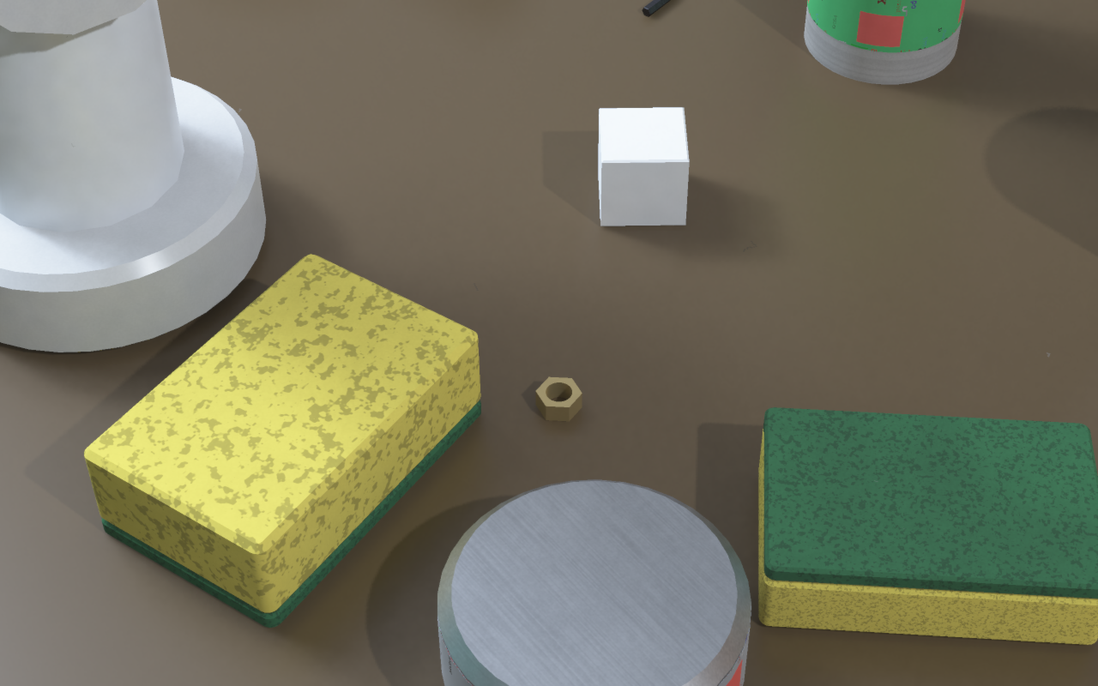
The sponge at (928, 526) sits 54 cm from the camera.
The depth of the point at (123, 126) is 60 cm.
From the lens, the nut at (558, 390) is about 61 cm away.
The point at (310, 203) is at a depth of 68 cm.
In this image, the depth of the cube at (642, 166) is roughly 65 cm.
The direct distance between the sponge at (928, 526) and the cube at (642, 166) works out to 18 cm.
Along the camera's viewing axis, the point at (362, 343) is 58 cm out.
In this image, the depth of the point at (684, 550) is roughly 52 cm.
